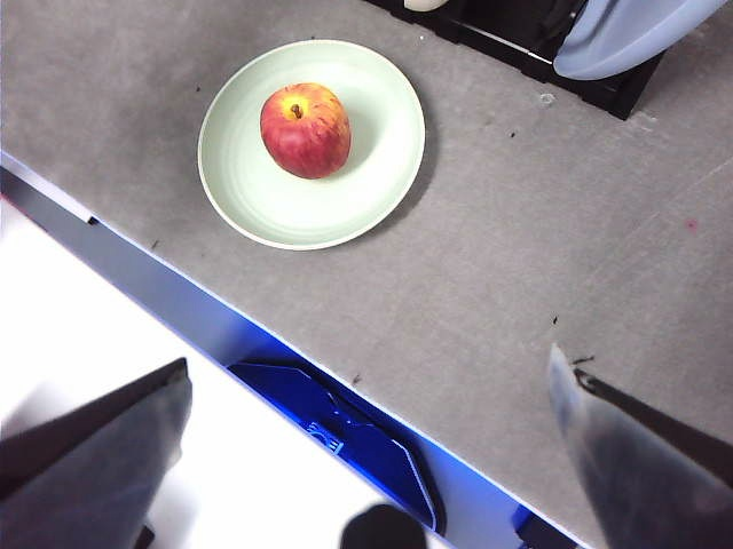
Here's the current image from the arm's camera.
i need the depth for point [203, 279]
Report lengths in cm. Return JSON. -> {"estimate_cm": 44.4}
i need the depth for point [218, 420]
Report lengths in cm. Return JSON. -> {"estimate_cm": 41.8}
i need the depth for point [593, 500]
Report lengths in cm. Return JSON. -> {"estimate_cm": 11.2}
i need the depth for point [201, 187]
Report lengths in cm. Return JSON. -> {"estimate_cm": 46.9}
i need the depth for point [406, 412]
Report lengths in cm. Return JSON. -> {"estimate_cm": 39.5}
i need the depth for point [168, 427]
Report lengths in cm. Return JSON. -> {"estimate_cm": 11.5}
